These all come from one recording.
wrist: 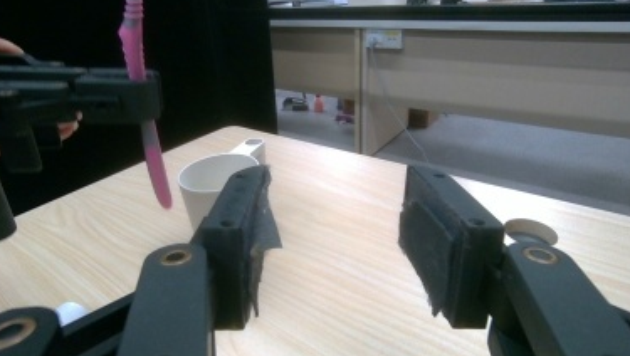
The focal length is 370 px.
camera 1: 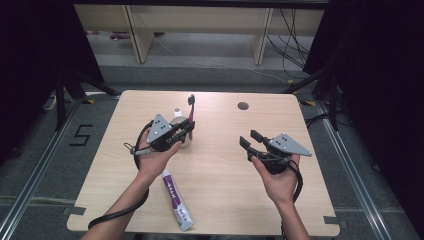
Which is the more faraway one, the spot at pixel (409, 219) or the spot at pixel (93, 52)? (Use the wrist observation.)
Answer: The spot at pixel (93, 52)
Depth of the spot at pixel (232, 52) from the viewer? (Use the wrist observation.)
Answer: 134.0 cm
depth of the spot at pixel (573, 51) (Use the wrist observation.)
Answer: 125.4 cm
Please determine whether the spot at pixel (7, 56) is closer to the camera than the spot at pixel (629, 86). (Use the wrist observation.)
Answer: Yes
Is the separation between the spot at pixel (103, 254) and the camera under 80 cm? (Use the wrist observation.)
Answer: Yes
